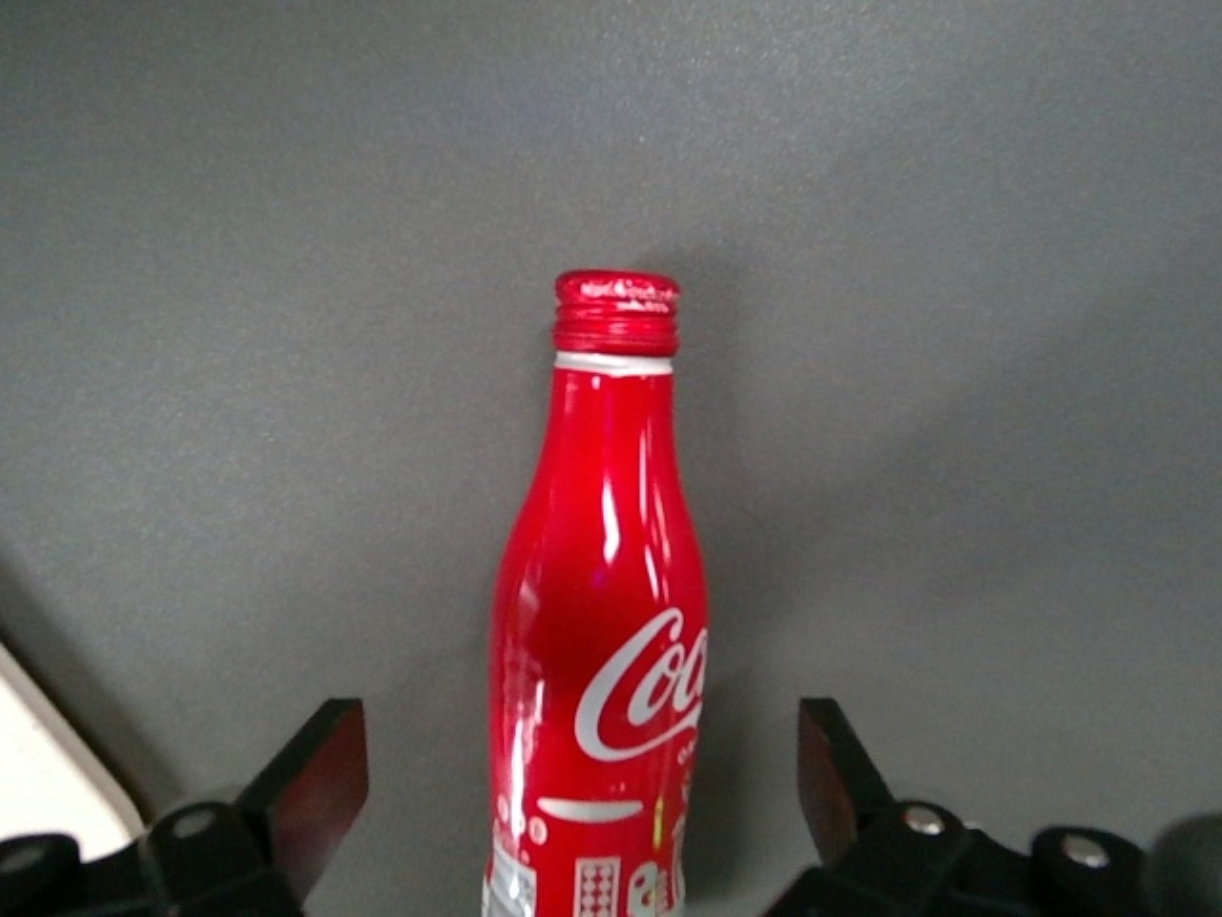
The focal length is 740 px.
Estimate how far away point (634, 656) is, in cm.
14.5
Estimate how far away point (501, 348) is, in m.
0.187
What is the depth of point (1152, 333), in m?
0.186
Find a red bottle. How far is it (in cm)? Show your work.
Location: (600, 619)
Edges: (498, 592), (706, 598)
Size in the image = sqrt((706 - 498)^2 + (598 - 592)^2) = 208 px
True size ≈ 4.4 cm
Depth = focal length * true size / size in the image = 740 * 4.4 / 208 = 15.7 cm
